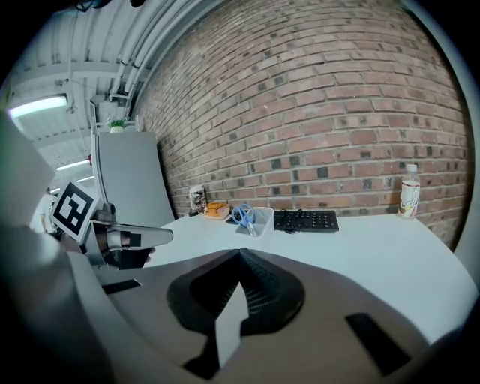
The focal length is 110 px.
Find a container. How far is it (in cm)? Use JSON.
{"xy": [197, 192], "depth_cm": 66.1}
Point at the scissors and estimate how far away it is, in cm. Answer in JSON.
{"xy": [247, 217], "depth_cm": 34.5}
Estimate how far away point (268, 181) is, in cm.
49.2
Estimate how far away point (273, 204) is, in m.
0.506
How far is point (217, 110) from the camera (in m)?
0.518
